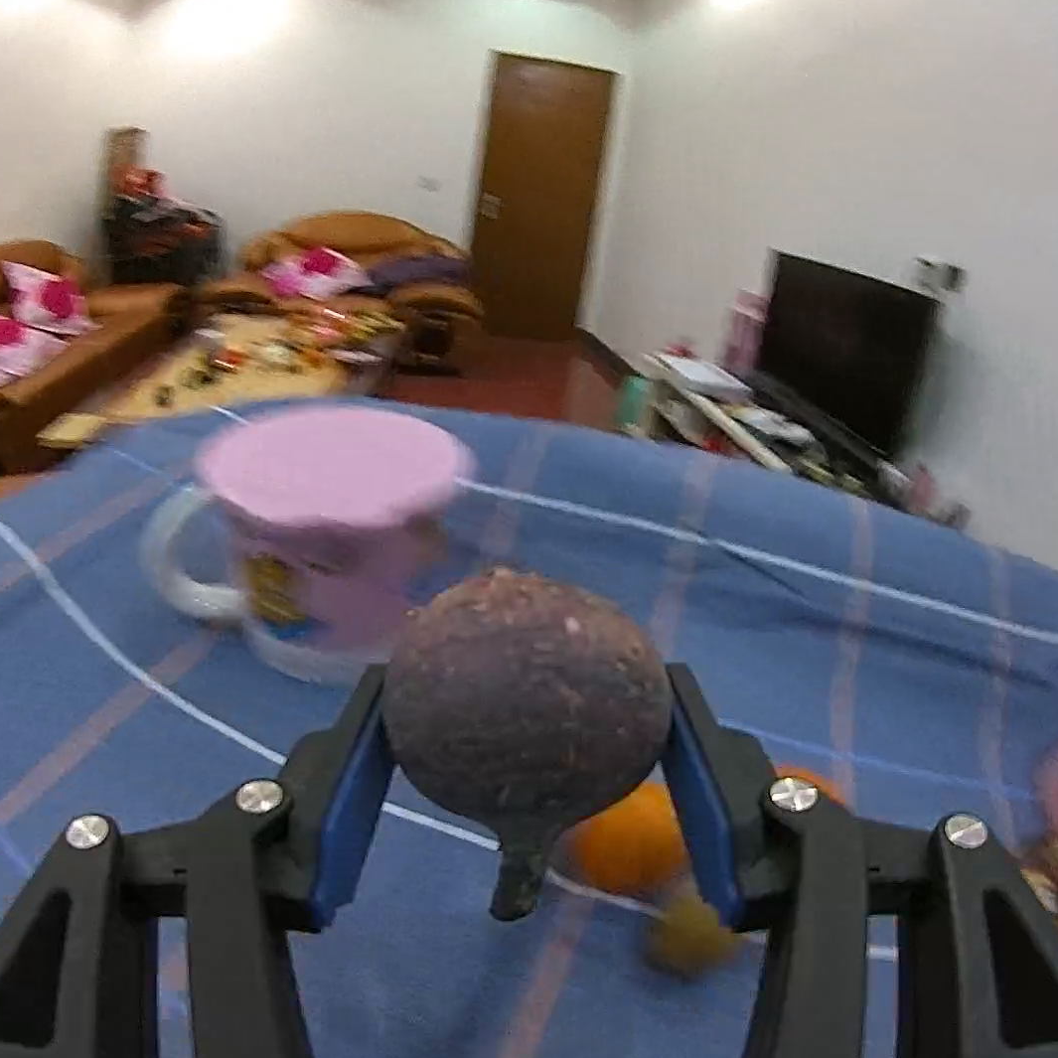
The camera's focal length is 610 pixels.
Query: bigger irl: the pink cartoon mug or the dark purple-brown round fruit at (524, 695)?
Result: pink cartoon mug
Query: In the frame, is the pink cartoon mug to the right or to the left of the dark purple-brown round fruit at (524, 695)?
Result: left
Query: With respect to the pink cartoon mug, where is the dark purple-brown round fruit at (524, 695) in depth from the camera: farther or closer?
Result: closer
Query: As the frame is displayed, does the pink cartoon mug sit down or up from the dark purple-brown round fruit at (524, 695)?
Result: up
